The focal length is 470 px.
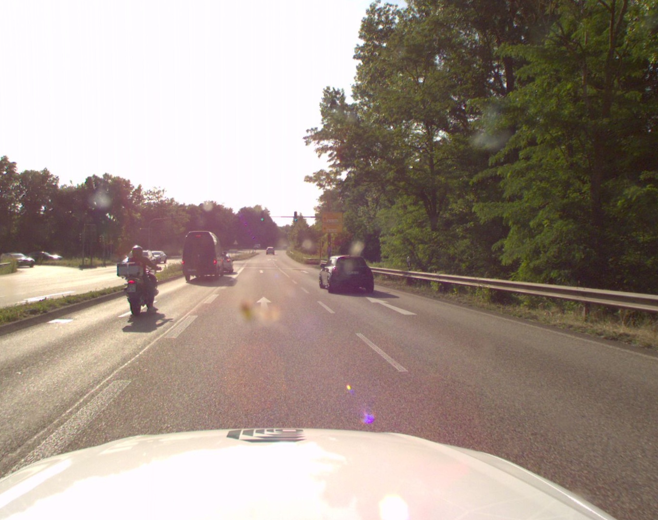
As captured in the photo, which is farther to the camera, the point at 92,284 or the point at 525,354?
the point at 92,284

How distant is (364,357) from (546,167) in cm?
1221

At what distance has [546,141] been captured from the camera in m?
15.9

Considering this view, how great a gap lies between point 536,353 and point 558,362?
674mm

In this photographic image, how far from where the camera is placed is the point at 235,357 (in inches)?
268

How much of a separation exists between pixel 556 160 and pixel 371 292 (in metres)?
7.75

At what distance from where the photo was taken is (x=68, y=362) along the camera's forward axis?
20.8ft

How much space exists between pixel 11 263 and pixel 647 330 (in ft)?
137

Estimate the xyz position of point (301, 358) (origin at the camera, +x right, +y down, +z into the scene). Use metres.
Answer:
(-0.45, 1.41, 6.82)

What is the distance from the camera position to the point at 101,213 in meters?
72.1

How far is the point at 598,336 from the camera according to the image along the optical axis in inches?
355

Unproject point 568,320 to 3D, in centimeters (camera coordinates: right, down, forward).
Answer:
(487, 125, 1071)

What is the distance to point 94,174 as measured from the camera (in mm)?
71618

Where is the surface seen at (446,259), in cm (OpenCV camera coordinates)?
(656, -6, 2865)

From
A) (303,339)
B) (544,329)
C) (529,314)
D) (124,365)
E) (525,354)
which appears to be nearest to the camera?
(124,365)

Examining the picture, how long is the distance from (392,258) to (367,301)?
19142 millimetres

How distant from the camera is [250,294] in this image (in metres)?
17.6

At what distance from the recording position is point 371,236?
2858 inches

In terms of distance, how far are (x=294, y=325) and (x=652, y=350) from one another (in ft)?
19.8

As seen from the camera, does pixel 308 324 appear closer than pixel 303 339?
No

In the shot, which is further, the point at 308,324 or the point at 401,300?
the point at 401,300

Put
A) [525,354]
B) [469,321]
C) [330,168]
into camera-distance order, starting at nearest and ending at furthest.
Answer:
[525,354]
[469,321]
[330,168]

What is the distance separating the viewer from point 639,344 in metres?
8.25
